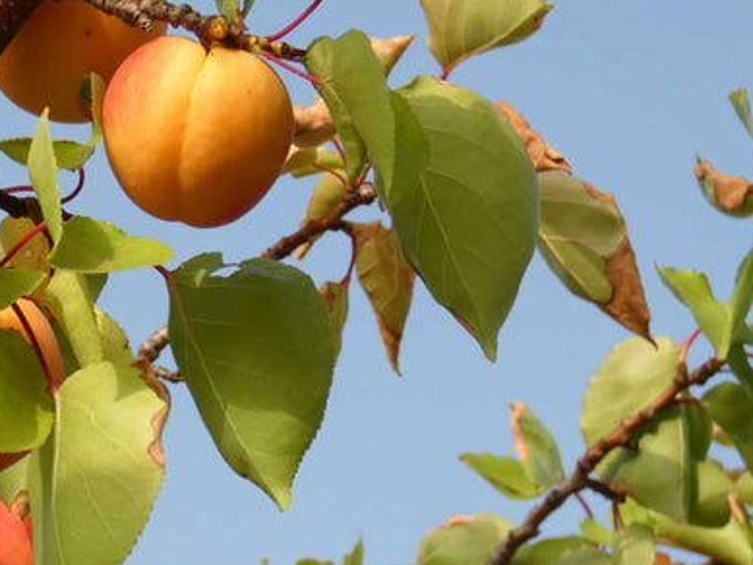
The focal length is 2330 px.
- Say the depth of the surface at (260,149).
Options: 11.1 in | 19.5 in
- 19.5 in
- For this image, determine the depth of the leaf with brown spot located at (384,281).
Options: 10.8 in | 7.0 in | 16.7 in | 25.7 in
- 25.7 in
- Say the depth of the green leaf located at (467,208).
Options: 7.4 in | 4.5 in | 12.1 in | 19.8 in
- 19.8 in
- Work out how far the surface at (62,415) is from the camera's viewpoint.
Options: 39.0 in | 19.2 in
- 19.2 in
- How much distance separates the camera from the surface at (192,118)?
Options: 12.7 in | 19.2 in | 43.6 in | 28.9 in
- 19.2 in
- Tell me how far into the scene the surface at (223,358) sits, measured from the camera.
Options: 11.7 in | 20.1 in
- 20.1 in
